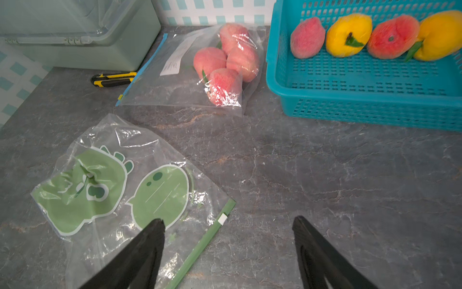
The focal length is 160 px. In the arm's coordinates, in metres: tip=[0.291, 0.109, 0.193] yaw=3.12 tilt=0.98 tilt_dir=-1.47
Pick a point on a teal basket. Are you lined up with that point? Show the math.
Teal basket: pixel (311, 79)
Going straight down, the gripper lands at: (248, 234)
Offset right in the image ≈ 0.150 m
Offset up in the image ≈ 0.274 m
Image right, in the arm's axes = (cos(yaw), sin(yaw)) = (cos(3.12), sin(3.12)) = (-1.000, 0.022)
Image up, in the arm's axes = (-sin(yaw), cos(yaw)) = (-0.022, -1.000)
Move = offset right × image right + offset up × image up = 0.150 × (-1.000, 0.022) + 0.274 × (-0.022, -1.000) = (-0.156, -0.271) m
Target = tip + move = (0.291, 0.109) + (-0.156, -0.271) = (0.135, -0.162) m
Length of the move = √((-0.156)² + (-0.271)²) = 0.313 m
Lined up (within 0.02 m)? 0.313 ≥ 0.02, so no
